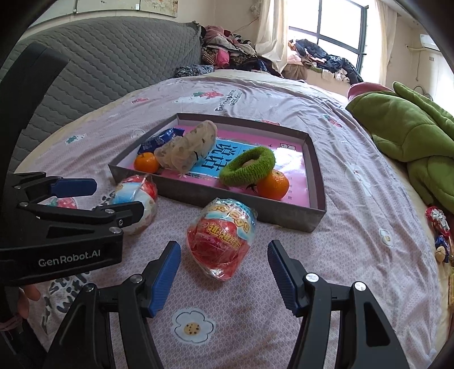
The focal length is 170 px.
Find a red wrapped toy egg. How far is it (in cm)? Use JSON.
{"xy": [221, 236], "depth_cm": 12.5}
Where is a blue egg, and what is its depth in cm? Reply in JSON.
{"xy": [147, 200], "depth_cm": 16.1}
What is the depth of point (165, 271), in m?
0.087
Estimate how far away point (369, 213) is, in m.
0.197
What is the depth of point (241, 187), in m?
0.206
